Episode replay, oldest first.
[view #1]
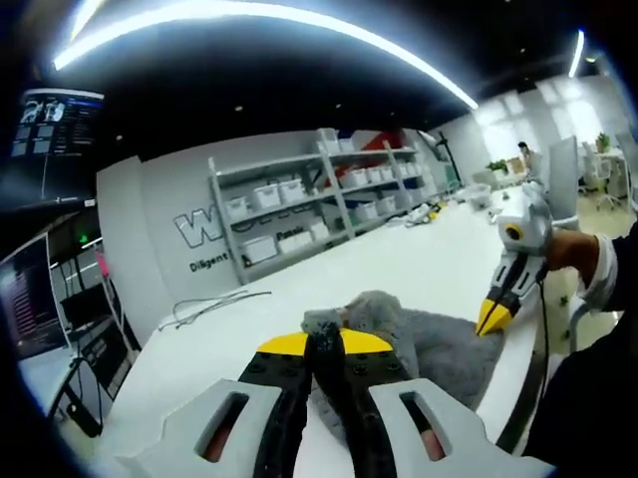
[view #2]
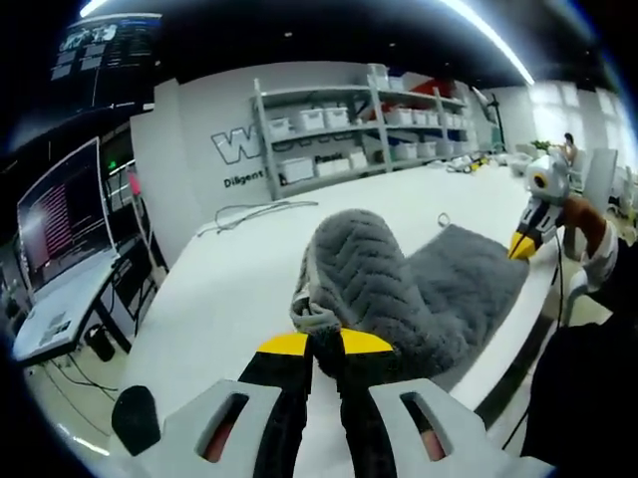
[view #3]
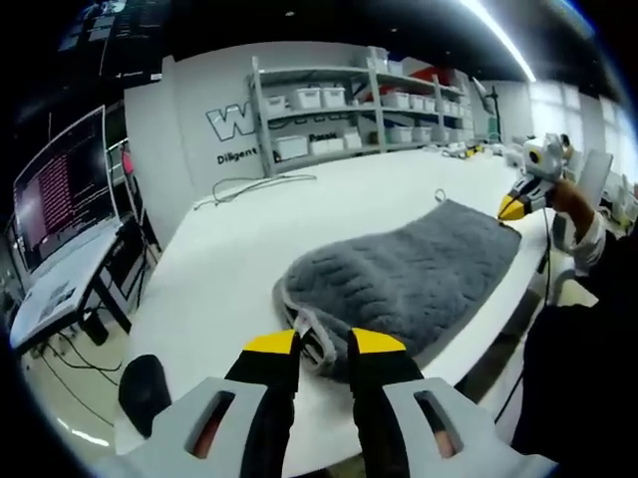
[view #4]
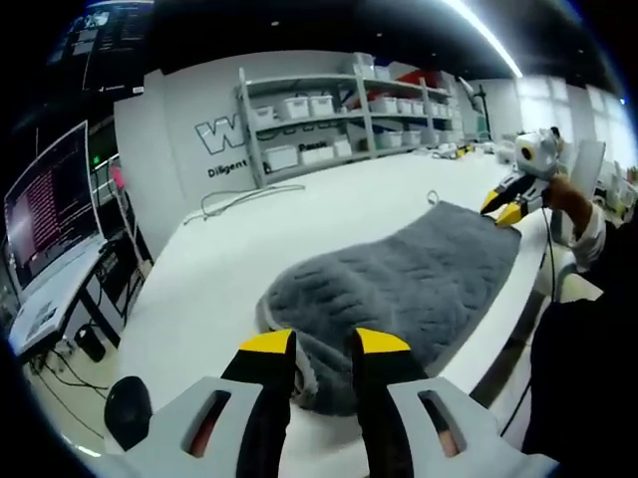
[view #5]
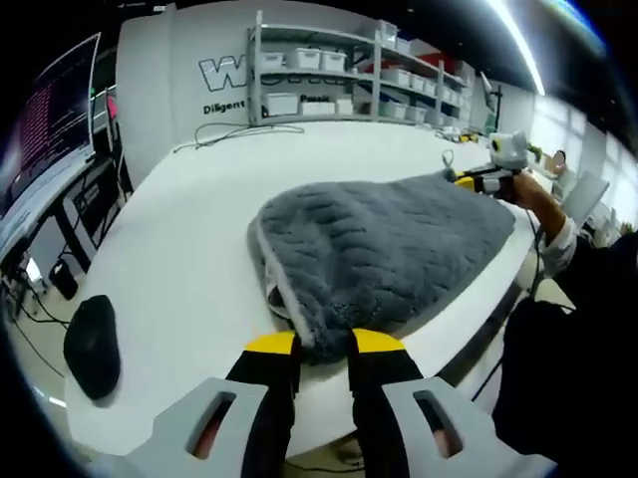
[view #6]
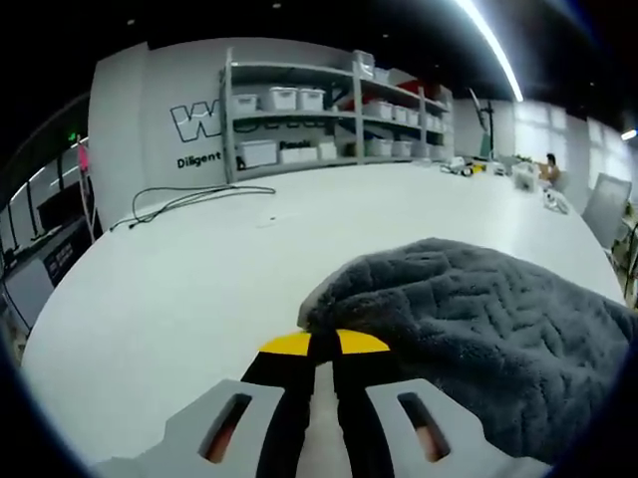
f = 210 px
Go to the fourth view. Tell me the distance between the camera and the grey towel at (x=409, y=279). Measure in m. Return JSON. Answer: {"answer_m": 0.20}
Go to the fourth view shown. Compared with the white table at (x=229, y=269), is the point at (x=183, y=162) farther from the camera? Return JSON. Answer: {"answer": true}
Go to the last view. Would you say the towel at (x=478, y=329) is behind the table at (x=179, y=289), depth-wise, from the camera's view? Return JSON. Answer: {"answer": false}
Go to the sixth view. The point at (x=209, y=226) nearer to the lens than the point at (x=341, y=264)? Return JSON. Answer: {"answer": false}
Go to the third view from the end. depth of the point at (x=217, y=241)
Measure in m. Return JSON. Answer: {"answer_m": 0.49}
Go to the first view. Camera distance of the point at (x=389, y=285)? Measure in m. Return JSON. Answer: {"answer_m": 0.50}
